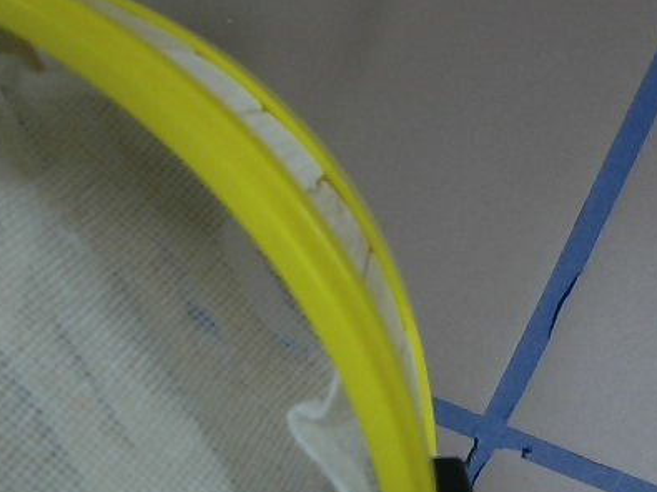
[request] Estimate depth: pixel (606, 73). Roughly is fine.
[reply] About 26 cm.
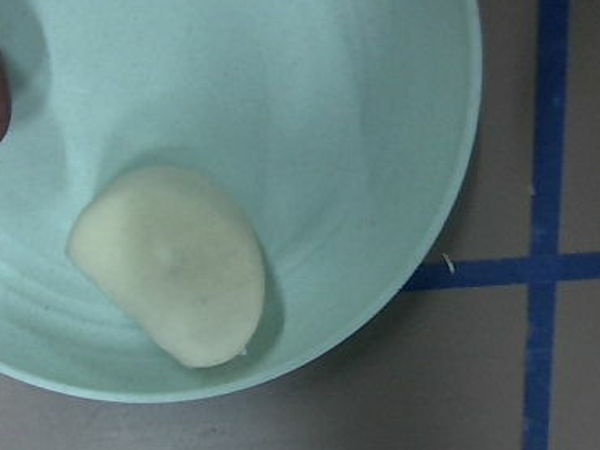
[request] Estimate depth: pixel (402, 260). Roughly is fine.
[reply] About 23 cm.
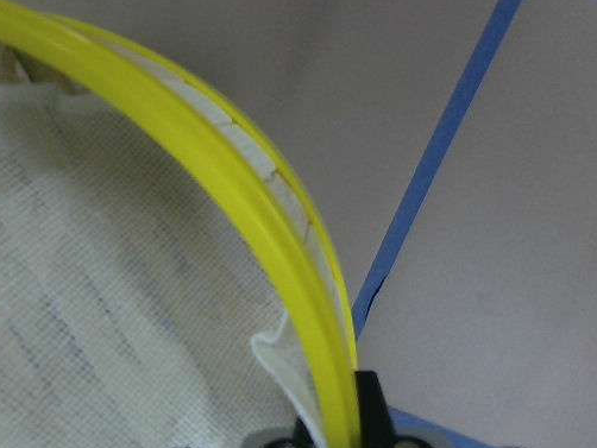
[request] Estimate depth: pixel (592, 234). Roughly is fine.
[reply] About 28 cm.
